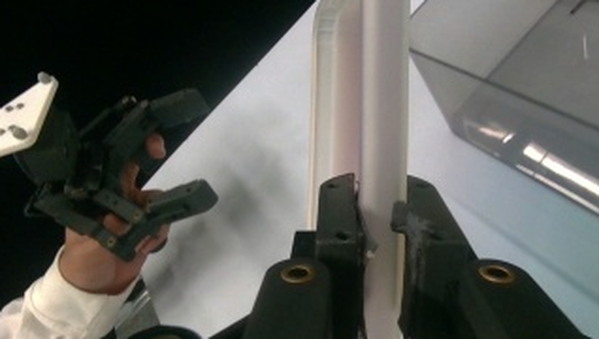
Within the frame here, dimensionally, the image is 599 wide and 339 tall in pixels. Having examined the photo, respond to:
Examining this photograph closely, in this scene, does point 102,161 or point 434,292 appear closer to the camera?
point 434,292

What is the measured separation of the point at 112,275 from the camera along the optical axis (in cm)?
35.6

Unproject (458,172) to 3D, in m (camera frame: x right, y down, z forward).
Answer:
(0.117, 0.002, 0.291)

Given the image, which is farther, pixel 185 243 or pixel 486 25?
pixel 185 243

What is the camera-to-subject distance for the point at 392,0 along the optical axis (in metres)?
0.084

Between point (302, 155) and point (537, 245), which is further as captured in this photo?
point (302, 155)

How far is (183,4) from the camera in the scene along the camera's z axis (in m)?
0.767

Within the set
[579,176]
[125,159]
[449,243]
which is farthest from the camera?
[125,159]

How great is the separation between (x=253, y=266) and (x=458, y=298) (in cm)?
30.6

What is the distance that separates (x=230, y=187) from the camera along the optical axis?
1.426ft

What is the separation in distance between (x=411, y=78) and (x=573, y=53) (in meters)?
0.126

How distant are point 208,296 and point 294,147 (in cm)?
16.1

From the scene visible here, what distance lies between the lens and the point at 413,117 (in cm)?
33.9

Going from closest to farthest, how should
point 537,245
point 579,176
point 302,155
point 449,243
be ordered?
point 449,243, point 579,176, point 537,245, point 302,155

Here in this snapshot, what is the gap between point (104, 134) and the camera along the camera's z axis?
341mm

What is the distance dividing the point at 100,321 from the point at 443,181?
0.322 meters

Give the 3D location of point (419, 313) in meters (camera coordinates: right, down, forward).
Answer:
(0.023, 0.028, 0.076)

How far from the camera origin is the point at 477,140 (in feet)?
0.920

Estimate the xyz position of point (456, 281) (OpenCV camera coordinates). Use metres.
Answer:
(0.030, 0.021, 0.074)

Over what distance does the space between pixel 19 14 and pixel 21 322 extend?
0.482m

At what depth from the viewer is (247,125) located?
0.471 metres

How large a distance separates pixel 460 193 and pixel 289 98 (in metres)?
0.228

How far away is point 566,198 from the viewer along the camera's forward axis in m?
0.238
